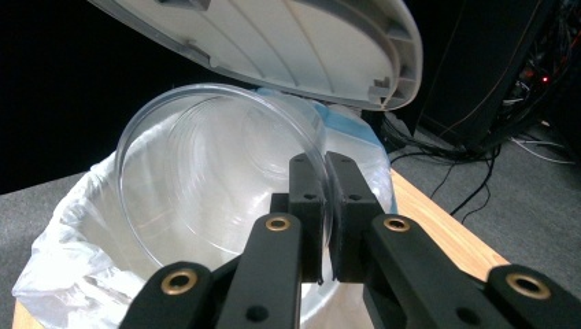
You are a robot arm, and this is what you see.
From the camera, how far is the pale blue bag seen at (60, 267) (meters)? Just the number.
0.148
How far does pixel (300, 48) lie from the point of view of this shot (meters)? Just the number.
0.182
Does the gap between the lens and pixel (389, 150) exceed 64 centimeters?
yes
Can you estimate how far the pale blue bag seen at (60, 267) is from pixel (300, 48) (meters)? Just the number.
0.176
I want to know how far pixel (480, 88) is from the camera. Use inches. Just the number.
49.6
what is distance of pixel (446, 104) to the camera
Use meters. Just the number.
1.438
